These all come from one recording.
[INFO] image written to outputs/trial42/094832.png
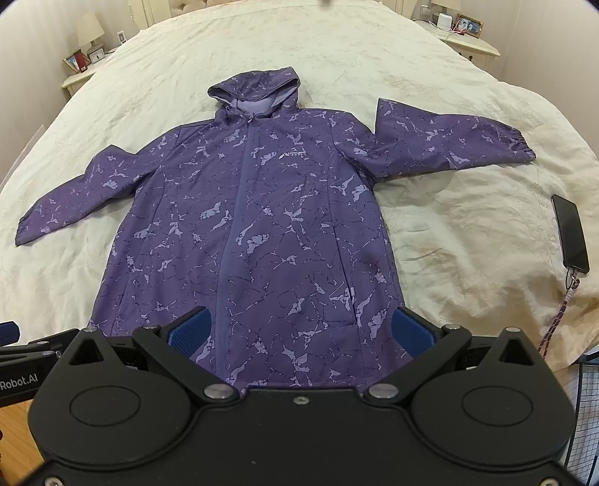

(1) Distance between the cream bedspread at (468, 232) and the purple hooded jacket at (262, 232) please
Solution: 12.1 inches.
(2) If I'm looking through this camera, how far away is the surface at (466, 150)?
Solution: 16.7 inches.
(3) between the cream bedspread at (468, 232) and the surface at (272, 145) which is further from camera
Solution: The surface at (272, 145).
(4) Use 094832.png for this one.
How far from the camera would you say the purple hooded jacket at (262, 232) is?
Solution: 15.3 inches.
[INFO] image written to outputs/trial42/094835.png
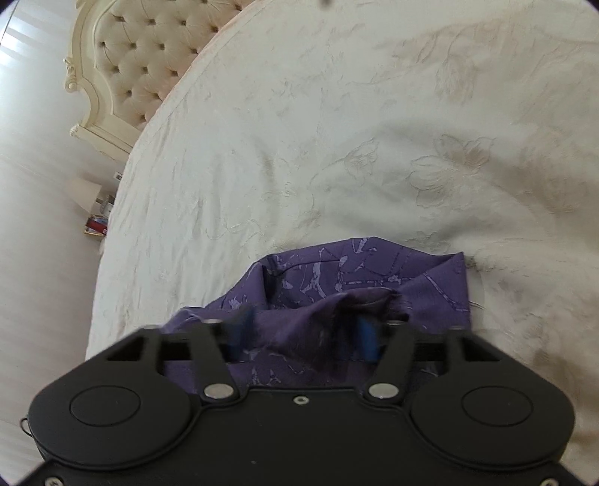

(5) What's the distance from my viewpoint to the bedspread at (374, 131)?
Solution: 9.1 inches.
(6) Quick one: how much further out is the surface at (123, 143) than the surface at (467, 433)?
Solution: 49.0 inches.
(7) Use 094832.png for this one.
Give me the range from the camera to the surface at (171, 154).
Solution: 19.0 inches.
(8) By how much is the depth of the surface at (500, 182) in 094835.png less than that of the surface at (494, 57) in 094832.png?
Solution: 40.6 inches.
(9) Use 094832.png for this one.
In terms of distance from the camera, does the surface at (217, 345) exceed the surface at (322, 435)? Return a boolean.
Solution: True
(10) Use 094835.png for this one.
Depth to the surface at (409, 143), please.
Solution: 7.9 inches.
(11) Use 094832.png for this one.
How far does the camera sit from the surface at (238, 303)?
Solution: 13.1 inches.
